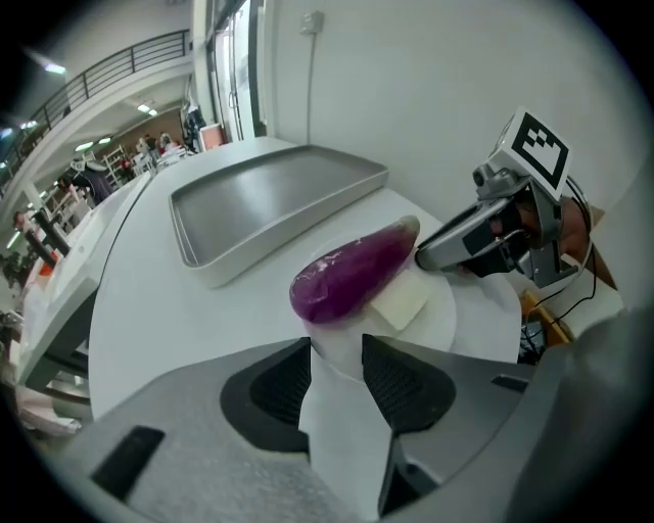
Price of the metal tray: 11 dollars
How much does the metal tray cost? The metal tray costs 11 dollars.
In this picture, how far from the camera is the grey rectangular tray seen at [265, 194]? Approx. 22.8 centimetres.
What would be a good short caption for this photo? Grippers around an eggplant on a table
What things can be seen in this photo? There is a metal tray, an eggplant, a pale block, a white table and gripper devices in view.
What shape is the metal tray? Rectangular with raised edges
